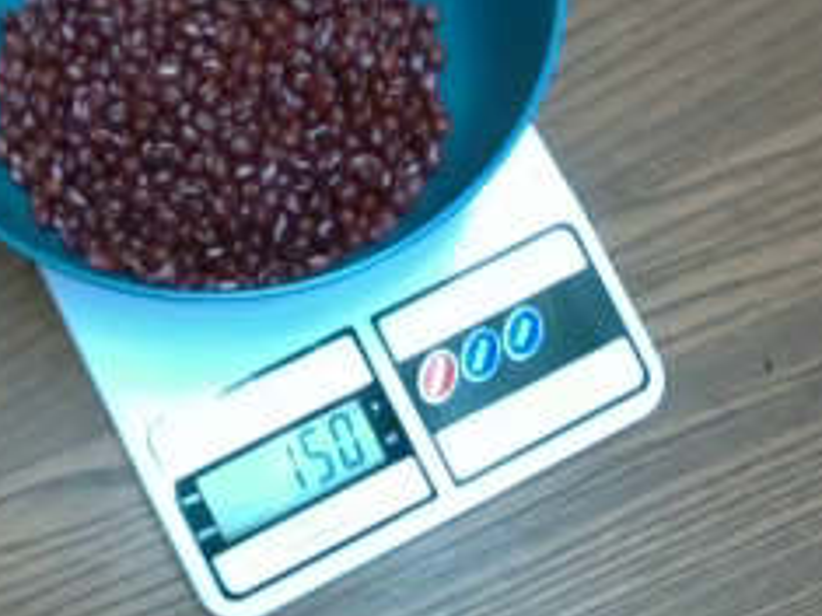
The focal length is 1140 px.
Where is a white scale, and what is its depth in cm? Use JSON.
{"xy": [344, 407], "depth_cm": 33.2}
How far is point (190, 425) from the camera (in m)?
0.329
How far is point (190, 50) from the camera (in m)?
0.312
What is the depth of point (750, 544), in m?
0.344
